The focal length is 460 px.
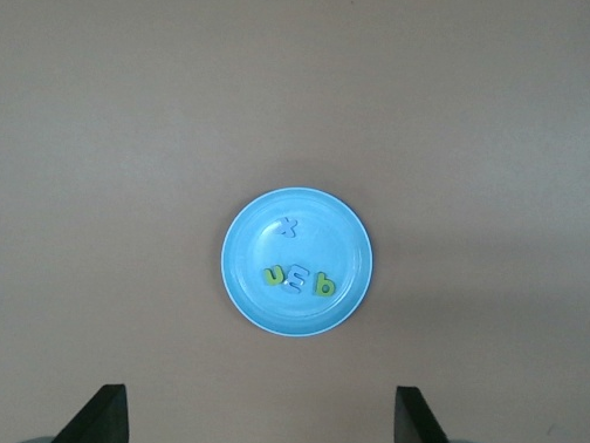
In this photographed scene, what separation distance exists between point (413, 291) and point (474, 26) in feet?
1.19

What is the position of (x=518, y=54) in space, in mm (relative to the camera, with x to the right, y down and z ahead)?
(297, -222, 614)

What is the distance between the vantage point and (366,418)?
0.64m

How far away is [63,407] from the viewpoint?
632mm

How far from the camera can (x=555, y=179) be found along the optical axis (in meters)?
0.62

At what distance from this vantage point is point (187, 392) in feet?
2.08

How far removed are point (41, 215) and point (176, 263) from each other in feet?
0.64

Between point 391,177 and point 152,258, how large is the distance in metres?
0.34

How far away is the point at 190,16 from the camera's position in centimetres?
60.7

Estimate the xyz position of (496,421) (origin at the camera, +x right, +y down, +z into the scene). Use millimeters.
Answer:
(290, 287, 639)

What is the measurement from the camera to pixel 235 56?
2.001ft

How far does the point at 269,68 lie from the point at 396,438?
1.786ft

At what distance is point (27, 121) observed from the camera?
610 mm

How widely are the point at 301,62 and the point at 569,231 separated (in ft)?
1.42

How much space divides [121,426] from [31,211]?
570 millimetres

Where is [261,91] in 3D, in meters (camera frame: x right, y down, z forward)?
(-0.045, -0.172, 0.613)

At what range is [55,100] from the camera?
2.000 ft

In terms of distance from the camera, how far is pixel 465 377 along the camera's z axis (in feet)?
2.08
